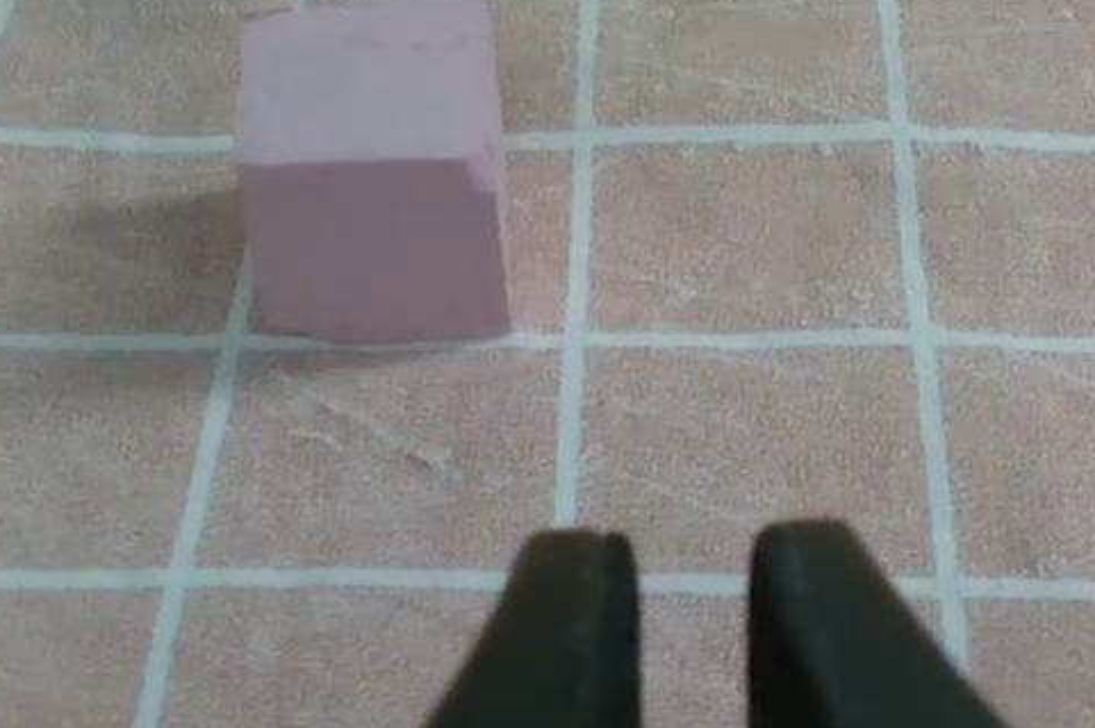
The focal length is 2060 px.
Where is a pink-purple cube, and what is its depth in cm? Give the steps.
Pixel: (365, 73)
Endpoints: (363, 1), (378, 342)
Size in the image = √((378 - 363)² + (342 - 1)²) = 341 px
Physical size ≈ 4.8 cm
Depth = focal length · physical size / size in the image = 2060 · 4.8 / 341 = 29.0 cm
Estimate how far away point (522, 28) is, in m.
0.340
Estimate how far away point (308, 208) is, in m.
0.274
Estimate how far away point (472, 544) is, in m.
0.267
